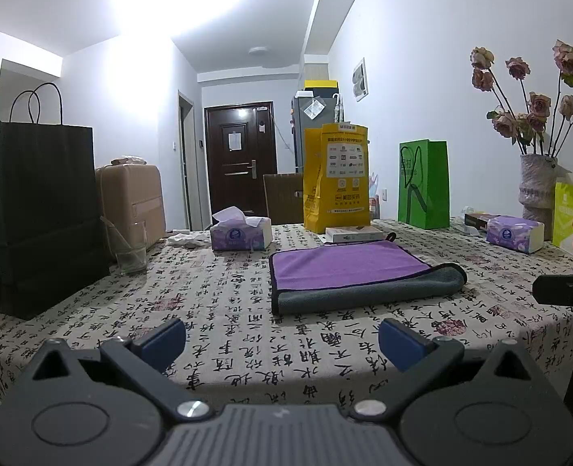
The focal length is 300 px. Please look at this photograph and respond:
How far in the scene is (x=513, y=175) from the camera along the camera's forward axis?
0.843 meters

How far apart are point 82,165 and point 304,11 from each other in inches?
125.19

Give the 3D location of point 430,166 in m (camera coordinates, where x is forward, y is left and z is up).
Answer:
(0.790, -0.415, 0.195)

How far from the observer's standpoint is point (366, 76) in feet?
7.384

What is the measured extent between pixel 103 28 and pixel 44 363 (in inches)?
142.54

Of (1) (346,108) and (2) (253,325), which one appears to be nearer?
(2) (253,325)

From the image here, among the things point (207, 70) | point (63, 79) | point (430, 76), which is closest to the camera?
point (430, 76)

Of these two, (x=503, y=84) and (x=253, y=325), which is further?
(x=503, y=84)

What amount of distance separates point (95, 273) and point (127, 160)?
0.988 ft

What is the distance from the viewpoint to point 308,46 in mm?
3363

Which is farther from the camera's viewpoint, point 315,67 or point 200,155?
point 200,155

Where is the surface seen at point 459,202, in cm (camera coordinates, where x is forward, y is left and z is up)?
(122.6, -79.5, 14.7)

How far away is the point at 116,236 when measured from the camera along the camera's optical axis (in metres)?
0.556

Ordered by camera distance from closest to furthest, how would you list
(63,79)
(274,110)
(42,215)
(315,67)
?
(42,215)
(63,79)
(315,67)
(274,110)

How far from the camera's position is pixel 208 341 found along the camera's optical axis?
316mm

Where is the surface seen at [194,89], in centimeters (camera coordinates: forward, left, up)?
(418.1, 141.7, 223.4)

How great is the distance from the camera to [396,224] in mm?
925

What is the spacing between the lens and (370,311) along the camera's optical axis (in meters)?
0.366

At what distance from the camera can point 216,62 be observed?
3.946m

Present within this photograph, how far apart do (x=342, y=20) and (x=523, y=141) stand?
278.1cm

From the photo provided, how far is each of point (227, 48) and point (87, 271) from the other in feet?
13.076

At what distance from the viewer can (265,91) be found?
15.388ft

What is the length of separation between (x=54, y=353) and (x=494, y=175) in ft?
4.176
